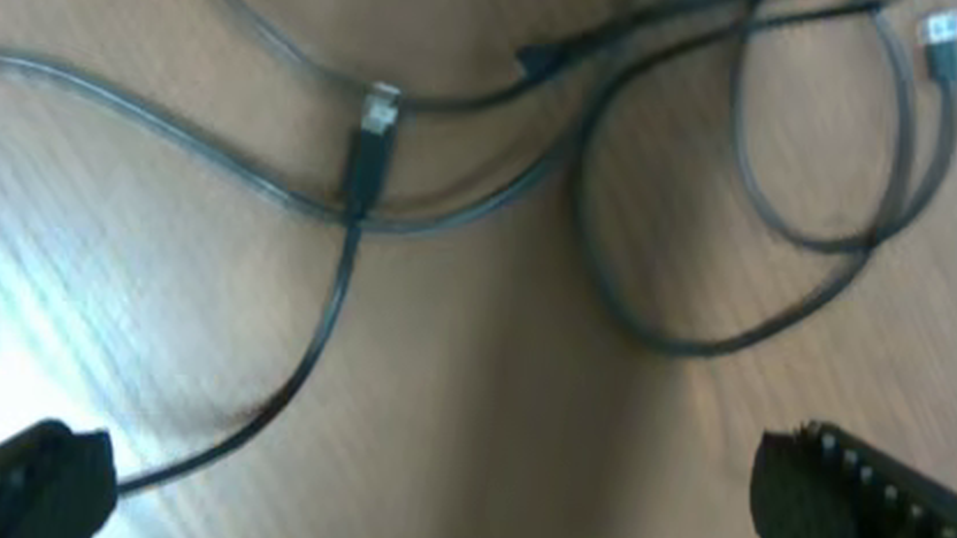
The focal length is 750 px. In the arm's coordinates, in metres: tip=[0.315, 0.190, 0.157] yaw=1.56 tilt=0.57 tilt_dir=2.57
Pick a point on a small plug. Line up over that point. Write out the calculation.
Small plug: at (944, 40)
Going straight down, the gripper lands at: (278, 307)
Offset right in the picture ~ 0.298 m
Offset up in the picture ~ 0.113 m
Picture right, in the arm's axes = (cos(yaw), sin(yaw)) = (cos(1.56), sin(1.56)) = (0.011, 1.000)
Picture up, in the arm's axes = (-sin(yaw), cos(yaw)) = (-1.000, 0.011)
Move = offset right * picture right + offset up * picture up = 0.298 * (0.011, 1.000) + 0.113 * (-1.000, 0.011) = (-0.110, 0.299) m
Target = tip + move = (0.315, 0.190) + (-0.110, 0.299) = (0.205, 0.489) m
Length of the move = sqrt((-0.110)**2 + 0.299**2) = 0.319 m
Lined up before the move (within 0.02 m)? 0.319 >= 0.02, so no
